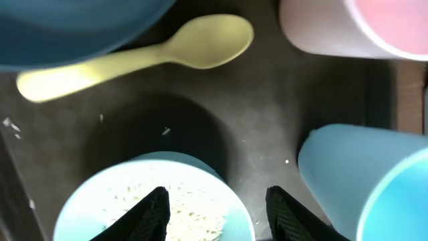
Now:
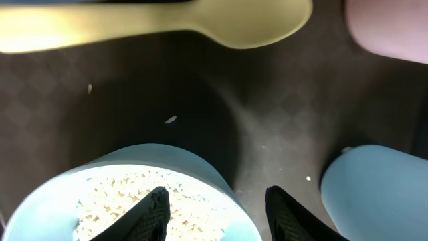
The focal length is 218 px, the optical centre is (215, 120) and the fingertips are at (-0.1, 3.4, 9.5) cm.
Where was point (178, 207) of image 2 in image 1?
[184, 202]
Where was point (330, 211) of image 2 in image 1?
[309, 185]
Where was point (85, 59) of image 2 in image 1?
[96, 96]
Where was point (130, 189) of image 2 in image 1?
[142, 192]
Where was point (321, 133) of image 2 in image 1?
[288, 122]
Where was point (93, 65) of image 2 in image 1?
[102, 99]
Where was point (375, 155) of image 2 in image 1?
[336, 133]
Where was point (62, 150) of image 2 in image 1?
[85, 169]
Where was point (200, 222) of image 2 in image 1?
[204, 212]
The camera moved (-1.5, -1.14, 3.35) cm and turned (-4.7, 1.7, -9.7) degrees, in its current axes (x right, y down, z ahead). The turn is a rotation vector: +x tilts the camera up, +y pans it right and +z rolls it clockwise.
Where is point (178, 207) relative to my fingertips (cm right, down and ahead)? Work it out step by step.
In image 1: (184, 202)
Lens distortion: small
Without the rotation = (184, 202) rotated by (4.7, -1.7, 9.7) degrees = (167, 176)
Parallax in y = 176 − 207 = -31 px
Pixels from centre = 176 − 120 = 56 px
Depth = (focal length × move down − pixels from centre × move ahead) / parallax = (218 × (-1.14) − 56 × 3.35) / (-31) = (-248.52 − 187.6) / (-31) = -436.12 / (-31) = 14.1 cm
Right of the camera = (x − centre x) × depth / focal length = (178 − 215) × 14.1 / 218 = -2.4 cm
Down from the camera = (y − centre y) × depth / focal length = (207 − 120) × 14.1 / 218 = 5.6 cm
From the fingertips = (right, down, depth) − fingertips = (-2.4, 5.6, 14.1) − (-0.1, 3.4, 9.5) = (-2.3, 2.2, 4.6) cm
Would closing now pinch that exact spot? no
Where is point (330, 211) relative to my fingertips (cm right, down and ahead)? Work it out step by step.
In image 1: (309, 185)
Lens distortion: small
Without the rotation = (309, 185) rotated by (4.7, -1.7, 9.7) degrees = (289, 179)
Parallax in x = 289 − 330 = -41 px
Pixels from centre = 289 − 215 = 74 px
Depth = (focal length × move right − pixels from centre × move ahead) / parallax = (218 × (-1.5) − 74 × 3.35) / (-41) = (-327 − 247.9) / (-41) = -574.9 / (-41) = 14.0 cm
Right of the camera = (x − centre x) × depth / focal length = (330 − 215) × 14.0 / 218 = 7.4 cm
Down from the camera = (y − centre y) × depth / focal length = (211 − 120) × 14.0 / 218 = 5.8 cm
From the fingertips = (right, down, depth) − fingertips = (7.4, 5.8, 14.0) − (-0.1, 3.4, 9.5) = (7.5, 2.4, 4.5) cm
Would closing now pinch that exact spot? no
